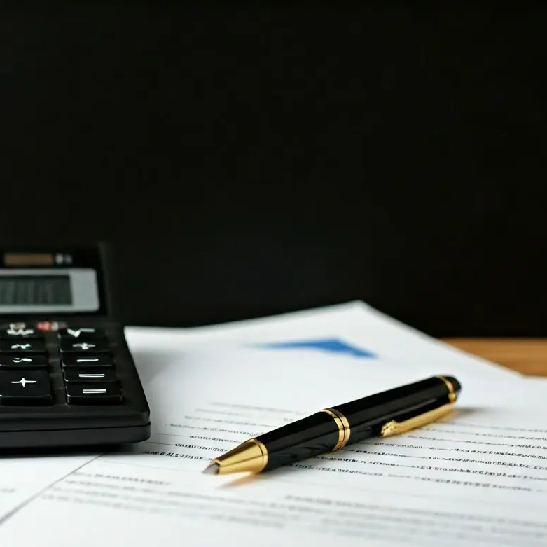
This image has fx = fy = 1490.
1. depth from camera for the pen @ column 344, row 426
About 21.3 in.
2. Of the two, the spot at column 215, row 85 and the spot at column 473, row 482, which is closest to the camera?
The spot at column 473, row 482.
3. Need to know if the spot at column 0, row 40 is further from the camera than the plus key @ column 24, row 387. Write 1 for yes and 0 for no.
1
